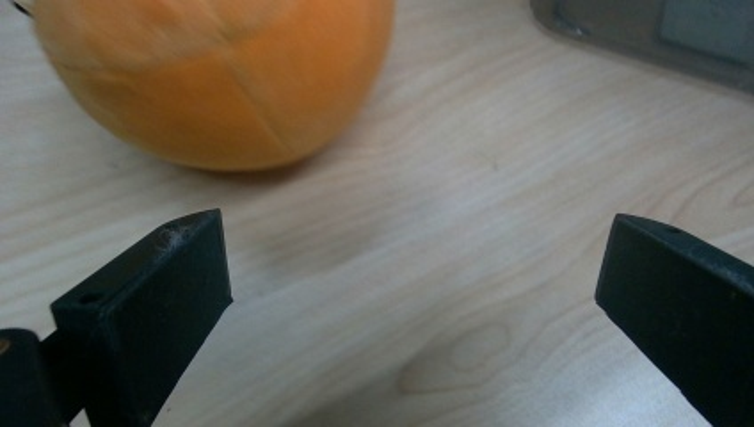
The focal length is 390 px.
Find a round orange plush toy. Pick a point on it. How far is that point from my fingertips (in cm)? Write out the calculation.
Where the fingertips would meet: pixel (409, 239), depth: about 11.4 cm
Round orange plush toy: pixel (226, 82), depth: about 10.3 cm
Ahead = object depth - fingertip depth = 10.3 - 11.4 = -1.1 cm
Right of the fingertips: about -5.0 cm
Down from the fingertips: about -4.2 cm
Distance = sqrt(ahead^2 + right^2 + down^2) = sqrt((-1.1)^2 + (-5.0)^2 + (-4.2)^2) = 6.6 cm
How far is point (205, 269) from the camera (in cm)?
7.8
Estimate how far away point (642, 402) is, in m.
0.130
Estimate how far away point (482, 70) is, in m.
0.204
